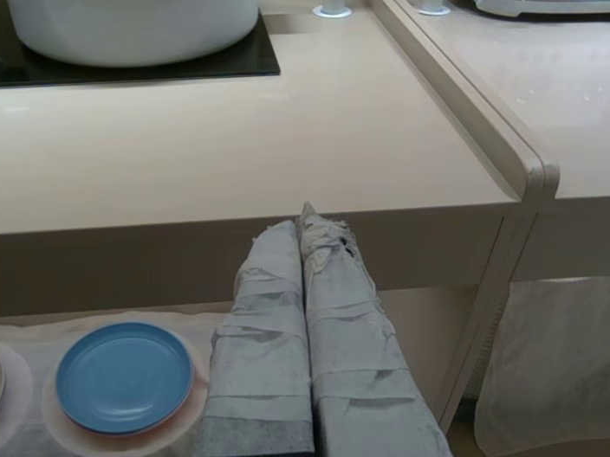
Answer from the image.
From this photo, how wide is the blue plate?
188 millimeters
